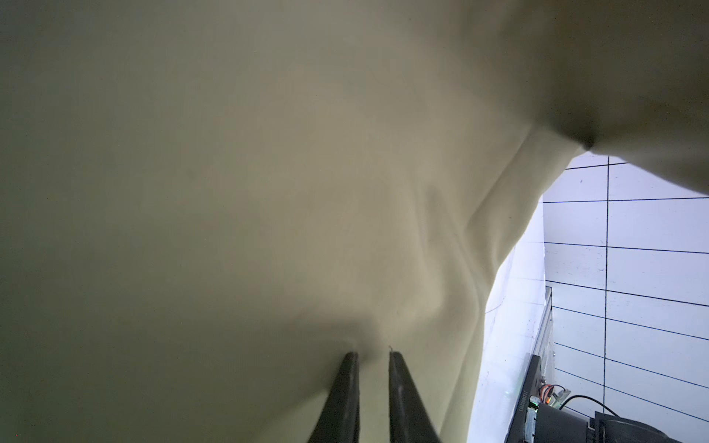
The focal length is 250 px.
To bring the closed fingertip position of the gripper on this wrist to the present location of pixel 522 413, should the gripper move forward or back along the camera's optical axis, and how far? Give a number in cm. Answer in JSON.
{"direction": "forward", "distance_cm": 20.8}

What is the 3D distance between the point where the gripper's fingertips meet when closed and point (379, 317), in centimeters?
1.7

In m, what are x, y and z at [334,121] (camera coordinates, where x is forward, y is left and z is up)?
(0.078, 0.011, 0.030)

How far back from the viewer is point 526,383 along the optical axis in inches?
13.14

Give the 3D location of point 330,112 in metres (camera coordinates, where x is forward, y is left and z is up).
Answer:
(0.076, 0.012, 0.032)

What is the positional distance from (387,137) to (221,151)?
5.5 cm

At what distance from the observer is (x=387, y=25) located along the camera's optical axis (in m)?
0.086

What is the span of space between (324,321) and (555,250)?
582 millimetres

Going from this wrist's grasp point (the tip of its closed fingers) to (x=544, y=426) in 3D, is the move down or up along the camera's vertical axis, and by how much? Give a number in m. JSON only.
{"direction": "down", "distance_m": 0.186}

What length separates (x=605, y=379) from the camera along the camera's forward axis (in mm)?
496

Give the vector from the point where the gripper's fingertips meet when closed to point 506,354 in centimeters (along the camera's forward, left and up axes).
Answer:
(17.5, -15.0, -8.2)

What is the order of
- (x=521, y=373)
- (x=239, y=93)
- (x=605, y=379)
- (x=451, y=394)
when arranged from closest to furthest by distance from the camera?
(x=239, y=93) < (x=451, y=394) < (x=521, y=373) < (x=605, y=379)

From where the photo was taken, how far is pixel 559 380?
1.814ft

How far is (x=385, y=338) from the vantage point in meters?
0.103

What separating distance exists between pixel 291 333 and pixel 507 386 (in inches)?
11.64

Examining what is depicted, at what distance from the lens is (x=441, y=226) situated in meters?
0.121

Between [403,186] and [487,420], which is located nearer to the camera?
[403,186]

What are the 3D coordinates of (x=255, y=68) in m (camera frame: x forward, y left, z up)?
(0.062, 0.028, 0.036)

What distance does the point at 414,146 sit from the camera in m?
0.101

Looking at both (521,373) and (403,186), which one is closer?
(403,186)

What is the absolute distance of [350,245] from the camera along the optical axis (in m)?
0.087

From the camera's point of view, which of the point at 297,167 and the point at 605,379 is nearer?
the point at 297,167

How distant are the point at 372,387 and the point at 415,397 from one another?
3.2 cm

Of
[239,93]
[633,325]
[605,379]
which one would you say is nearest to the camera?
[239,93]

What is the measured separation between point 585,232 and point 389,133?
0.553 meters

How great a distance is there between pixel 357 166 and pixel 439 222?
54mm

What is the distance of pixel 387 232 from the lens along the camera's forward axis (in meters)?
0.098
